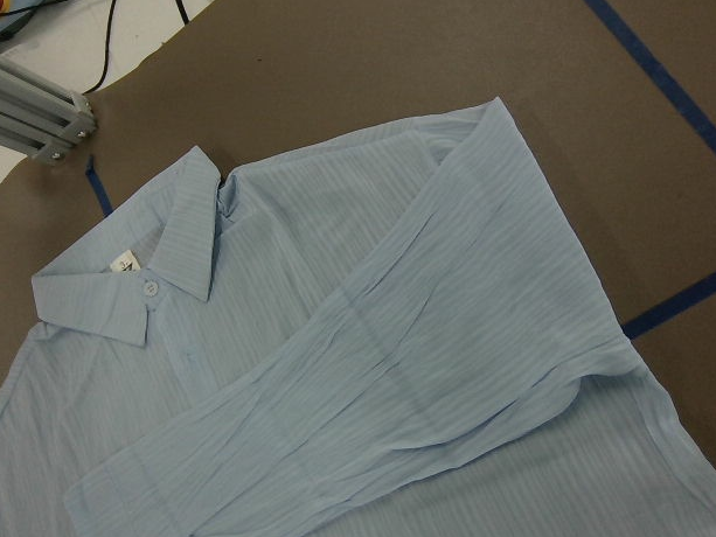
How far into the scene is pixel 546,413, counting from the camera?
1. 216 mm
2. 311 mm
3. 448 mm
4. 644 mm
2
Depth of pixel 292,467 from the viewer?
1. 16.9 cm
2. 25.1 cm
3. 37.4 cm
3
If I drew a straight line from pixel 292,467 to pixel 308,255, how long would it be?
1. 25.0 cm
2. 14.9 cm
2
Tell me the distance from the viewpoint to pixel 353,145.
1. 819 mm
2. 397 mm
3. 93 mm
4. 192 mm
2
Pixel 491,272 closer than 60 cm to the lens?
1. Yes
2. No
1
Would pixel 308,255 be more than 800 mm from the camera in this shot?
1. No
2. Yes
1
